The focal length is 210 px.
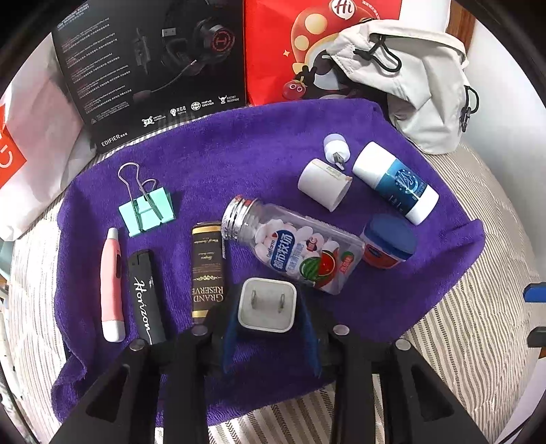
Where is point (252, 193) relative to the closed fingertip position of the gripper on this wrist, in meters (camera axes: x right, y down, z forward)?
(-0.014, -0.069, 0.032)

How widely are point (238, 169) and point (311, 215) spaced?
0.246 feet

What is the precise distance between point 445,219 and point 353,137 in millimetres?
132

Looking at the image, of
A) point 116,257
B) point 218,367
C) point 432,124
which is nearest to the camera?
point 218,367

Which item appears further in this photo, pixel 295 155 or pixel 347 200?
pixel 295 155

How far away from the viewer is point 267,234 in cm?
11.3

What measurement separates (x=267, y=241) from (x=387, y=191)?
111 mm

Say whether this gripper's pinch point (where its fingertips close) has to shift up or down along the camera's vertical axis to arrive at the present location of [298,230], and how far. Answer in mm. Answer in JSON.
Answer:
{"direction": "up", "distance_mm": 38}

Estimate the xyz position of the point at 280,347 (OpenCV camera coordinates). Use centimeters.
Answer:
(0.6, 6.6, 11.2)

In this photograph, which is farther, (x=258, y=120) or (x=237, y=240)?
(x=258, y=120)

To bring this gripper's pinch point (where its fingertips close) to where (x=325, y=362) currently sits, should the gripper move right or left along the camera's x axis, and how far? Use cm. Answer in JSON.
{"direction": "right", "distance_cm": 2.1}

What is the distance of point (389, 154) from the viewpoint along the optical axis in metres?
0.14

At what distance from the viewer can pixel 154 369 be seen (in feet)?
0.20

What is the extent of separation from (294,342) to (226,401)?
5.7 cm

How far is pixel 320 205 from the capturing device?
15.9 centimetres

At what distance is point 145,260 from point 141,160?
97 mm

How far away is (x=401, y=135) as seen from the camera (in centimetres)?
16.9

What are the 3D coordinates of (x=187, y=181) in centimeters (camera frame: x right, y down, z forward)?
(-7.2, -4.8, 16.7)

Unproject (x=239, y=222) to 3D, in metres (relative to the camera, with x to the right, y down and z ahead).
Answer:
(-0.017, -0.008, 0.118)

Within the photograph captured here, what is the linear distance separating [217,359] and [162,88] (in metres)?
0.26

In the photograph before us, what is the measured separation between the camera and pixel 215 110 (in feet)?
0.75

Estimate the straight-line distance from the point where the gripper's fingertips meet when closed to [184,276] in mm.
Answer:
58

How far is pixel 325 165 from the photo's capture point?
0.14m

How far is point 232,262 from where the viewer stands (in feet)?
0.45

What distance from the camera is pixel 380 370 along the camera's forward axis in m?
0.06

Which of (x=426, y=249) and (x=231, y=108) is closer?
(x=426, y=249)

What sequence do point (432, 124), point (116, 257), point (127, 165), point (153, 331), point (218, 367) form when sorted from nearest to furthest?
1. point (218, 367)
2. point (153, 331)
3. point (116, 257)
4. point (127, 165)
5. point (432, 124)
